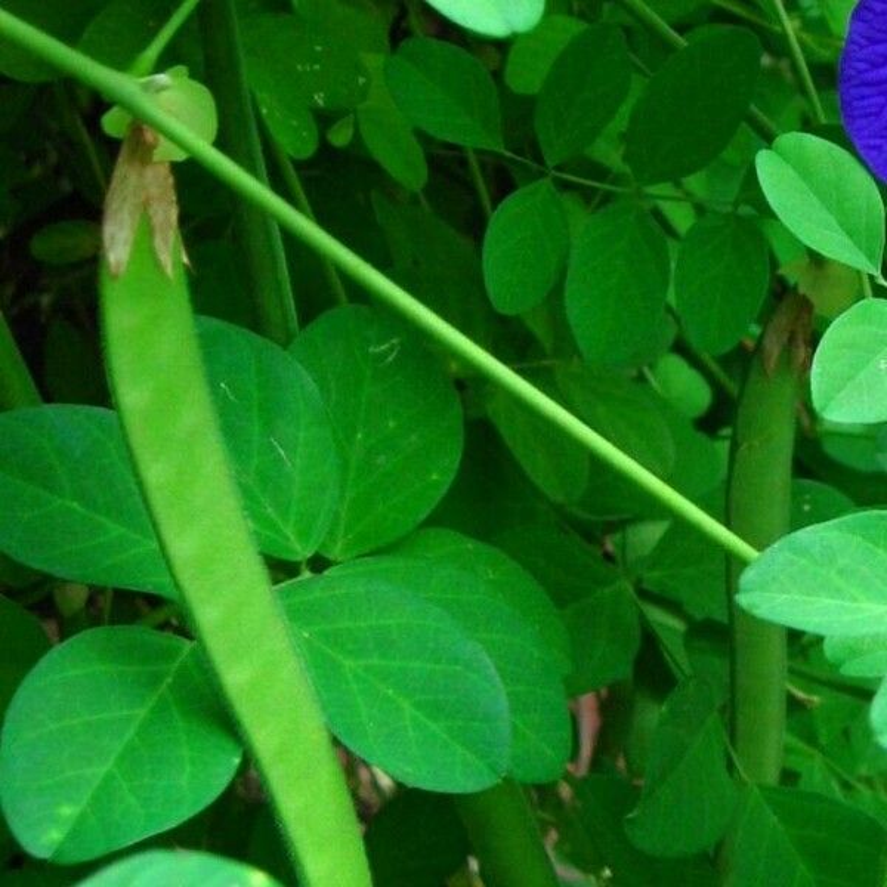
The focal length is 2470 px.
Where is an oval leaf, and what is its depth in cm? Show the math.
Location: (382, 423)
Edge pixels: (364, 308), (399, 535)
Size in pixels = sqrt((399 - 364)**2 + (535 - 308)**2) = 230 px
Physical size ~ 2.6 cm
Distance = focal length * physical size / size in pixels = 2470 * 2.6 / 230 = 27.9 cm
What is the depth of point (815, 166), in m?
0.263
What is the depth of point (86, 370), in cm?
35.8
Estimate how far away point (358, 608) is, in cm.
25.3
